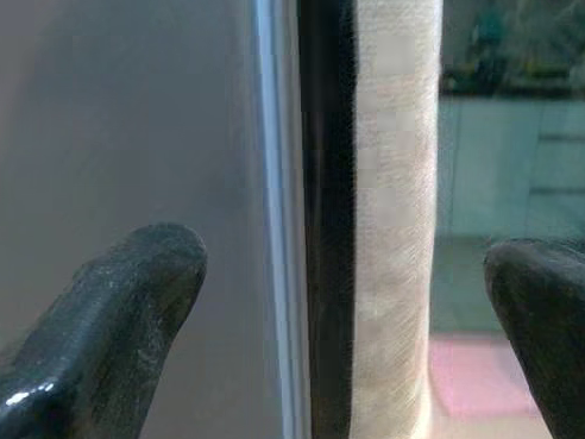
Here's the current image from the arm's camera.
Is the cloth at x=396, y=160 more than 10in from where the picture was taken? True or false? False
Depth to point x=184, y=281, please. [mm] 90mm
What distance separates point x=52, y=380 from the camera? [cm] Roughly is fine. 6cm
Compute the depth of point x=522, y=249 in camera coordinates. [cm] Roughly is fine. 9cm
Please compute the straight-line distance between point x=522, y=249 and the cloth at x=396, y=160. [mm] 40mm
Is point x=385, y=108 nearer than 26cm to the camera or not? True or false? True
